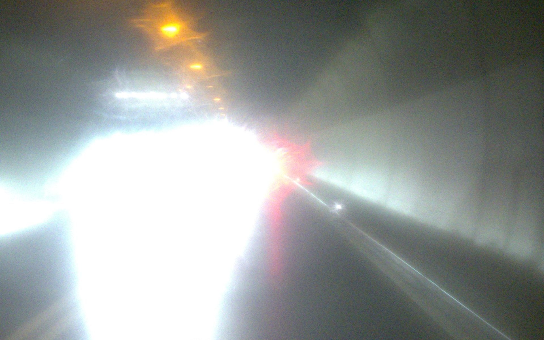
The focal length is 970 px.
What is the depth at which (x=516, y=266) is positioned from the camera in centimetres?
1119

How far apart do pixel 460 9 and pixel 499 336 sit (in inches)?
340

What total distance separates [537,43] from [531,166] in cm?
147

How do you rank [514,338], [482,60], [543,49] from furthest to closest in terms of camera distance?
[482,60], [543,49], [514,338]

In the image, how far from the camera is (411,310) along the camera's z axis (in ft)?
33.6

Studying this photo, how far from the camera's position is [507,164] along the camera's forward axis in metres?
13.5

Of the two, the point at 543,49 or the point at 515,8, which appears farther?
the point at 515,8

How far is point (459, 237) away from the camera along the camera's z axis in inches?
587

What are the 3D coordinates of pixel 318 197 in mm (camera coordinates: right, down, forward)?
(1522, 977, 30949)

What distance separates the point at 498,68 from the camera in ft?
45.6

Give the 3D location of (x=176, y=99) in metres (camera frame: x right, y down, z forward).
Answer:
(-3.30, -2.36, 34.34)

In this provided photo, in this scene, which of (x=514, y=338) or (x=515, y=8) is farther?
(x=515, y=8)

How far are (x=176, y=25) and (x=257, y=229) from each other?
25.9 ft

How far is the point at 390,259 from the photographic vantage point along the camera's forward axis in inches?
526

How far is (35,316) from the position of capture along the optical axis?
28.0 feet

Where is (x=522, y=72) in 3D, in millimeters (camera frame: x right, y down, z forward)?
(3258, -1204, 12534)

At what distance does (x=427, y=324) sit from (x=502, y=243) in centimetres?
470

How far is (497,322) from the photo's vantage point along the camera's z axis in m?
8.07

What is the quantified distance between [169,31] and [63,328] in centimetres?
1825

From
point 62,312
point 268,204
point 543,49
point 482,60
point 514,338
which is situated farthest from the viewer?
point 268,204

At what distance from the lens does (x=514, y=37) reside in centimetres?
1289

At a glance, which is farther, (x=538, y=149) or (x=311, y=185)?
(x=311, y=185)

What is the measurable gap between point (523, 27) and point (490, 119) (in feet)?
10.4
